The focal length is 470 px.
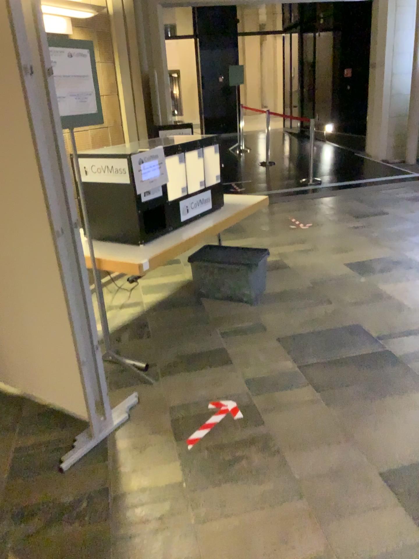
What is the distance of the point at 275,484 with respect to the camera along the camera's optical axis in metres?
1.91

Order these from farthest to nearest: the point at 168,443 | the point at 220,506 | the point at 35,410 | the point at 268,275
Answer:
the point at 268,275 → the point at 35,410 → the point at 168,443 → the point at 220,506

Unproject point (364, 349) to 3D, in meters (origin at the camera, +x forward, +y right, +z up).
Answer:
(2.86, 0.95, -0.47)

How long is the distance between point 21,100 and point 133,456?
1.57 meters

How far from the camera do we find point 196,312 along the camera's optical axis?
11.5 feet

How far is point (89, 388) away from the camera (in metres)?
2.19

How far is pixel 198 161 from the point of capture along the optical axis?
318cm

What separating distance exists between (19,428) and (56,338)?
23.7 inches

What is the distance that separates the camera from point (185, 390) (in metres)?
2.59

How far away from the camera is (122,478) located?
6.57 ft

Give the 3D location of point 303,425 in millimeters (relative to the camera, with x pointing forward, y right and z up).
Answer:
(2246, 456, -734)

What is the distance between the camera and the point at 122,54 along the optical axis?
403cm

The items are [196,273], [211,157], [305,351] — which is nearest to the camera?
[305,351]

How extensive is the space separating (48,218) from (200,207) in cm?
153

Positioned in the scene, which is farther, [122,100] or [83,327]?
[122,100]

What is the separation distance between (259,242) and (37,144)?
343 cm

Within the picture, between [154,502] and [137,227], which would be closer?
[154,502]

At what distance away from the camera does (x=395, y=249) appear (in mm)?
4488

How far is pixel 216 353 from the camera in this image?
2943 millimetres

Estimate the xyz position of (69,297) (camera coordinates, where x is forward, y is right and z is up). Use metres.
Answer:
(2.04, -0.61, -0.10)

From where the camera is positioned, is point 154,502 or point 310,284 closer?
point 154,502

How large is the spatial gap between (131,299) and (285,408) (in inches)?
72.1

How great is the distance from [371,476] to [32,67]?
6.88ft
